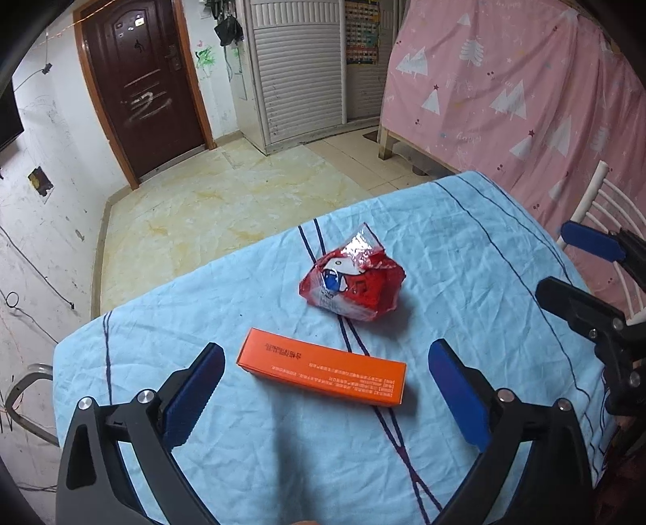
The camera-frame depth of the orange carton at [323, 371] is 12 centimeters.
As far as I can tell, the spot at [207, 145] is 186 centimeters from the camera.
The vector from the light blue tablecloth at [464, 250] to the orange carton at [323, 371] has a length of 16 centimeters.
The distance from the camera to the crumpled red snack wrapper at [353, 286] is 14 centimeters.
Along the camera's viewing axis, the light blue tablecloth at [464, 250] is 19 centimeters out.
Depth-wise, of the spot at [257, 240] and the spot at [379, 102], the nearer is the spot at [257, 240].
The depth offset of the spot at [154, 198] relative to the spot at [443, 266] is 134 centimeters.
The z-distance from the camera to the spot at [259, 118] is 145 centimeters.
